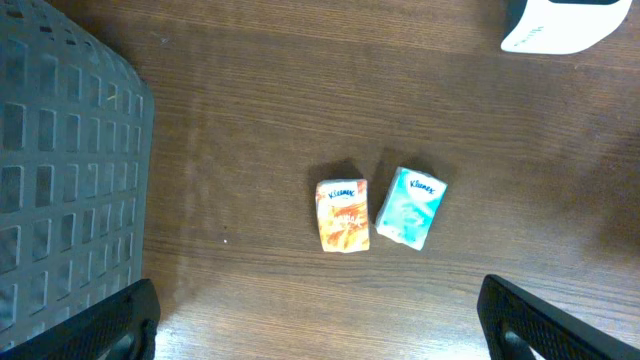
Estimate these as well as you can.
the white barcode scanner located at x=554, y=26 fingertip range - 35cm
